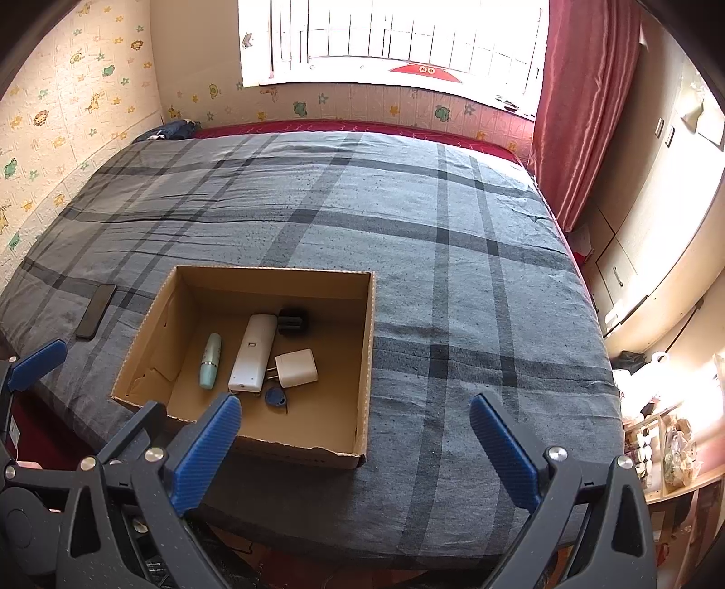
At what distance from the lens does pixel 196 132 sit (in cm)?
119.4

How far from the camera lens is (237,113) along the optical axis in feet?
3.774

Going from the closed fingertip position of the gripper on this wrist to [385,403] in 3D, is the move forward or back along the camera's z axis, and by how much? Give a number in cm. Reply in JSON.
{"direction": "forward", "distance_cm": 22.8}

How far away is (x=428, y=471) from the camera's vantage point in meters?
0.298

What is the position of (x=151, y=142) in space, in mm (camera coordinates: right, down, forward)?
(-1024, -857, 897)

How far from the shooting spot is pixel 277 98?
1.081m

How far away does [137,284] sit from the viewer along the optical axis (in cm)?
47.1

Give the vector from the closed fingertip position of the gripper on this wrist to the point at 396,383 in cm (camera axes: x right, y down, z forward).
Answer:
(5.2, 5.8, 24.3)

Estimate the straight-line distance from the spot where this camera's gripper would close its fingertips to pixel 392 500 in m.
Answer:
0.240

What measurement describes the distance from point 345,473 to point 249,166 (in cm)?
87.8

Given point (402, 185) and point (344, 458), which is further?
point (402, 185)

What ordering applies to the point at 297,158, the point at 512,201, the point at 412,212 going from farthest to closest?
the point at 297,158
the point at 512,201
the point at 412,212

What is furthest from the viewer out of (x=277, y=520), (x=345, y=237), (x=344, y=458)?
(x=345, y=237)

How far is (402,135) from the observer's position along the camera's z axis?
3.346ft

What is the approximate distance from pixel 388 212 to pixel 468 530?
24.40 inches

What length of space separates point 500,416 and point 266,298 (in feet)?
1.173

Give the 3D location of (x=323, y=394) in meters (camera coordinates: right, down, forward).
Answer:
(-0.046, 0.107, 0.360)

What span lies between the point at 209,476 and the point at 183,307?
38.3 centimetres

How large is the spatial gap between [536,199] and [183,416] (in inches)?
39.94

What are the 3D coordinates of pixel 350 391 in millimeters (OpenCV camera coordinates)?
(-10, 103, 363)

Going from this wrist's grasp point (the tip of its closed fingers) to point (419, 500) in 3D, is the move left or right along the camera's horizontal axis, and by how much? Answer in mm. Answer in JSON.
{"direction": "right", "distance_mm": 73}

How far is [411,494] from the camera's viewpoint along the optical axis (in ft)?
0.922

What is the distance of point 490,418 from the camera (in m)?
0.090

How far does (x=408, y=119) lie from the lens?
1095mm

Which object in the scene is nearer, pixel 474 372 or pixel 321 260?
pixel 474 372

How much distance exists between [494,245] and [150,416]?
642mm

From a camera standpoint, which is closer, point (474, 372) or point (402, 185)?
point (474, 372)
